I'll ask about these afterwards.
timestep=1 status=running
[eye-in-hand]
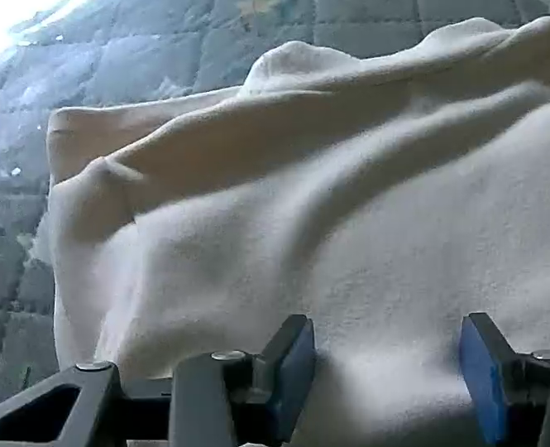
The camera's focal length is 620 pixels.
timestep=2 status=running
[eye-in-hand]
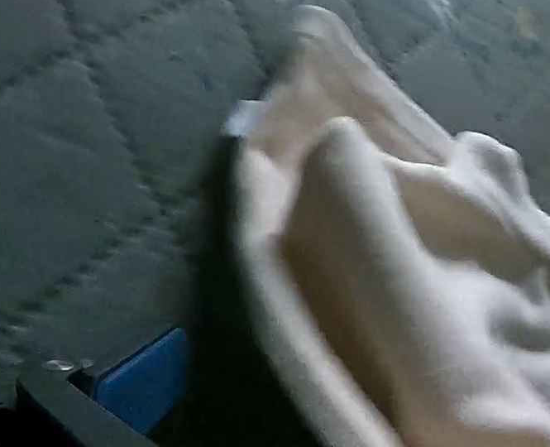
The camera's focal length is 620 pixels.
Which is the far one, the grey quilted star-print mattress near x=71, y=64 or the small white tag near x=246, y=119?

the small white tag

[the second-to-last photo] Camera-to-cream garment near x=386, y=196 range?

19.0cm

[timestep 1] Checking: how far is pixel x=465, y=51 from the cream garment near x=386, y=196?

7.7cm

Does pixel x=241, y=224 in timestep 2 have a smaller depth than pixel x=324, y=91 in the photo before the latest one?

yes

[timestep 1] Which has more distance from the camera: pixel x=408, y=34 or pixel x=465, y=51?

pixel x=408, y=34

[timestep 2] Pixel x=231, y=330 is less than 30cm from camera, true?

yes

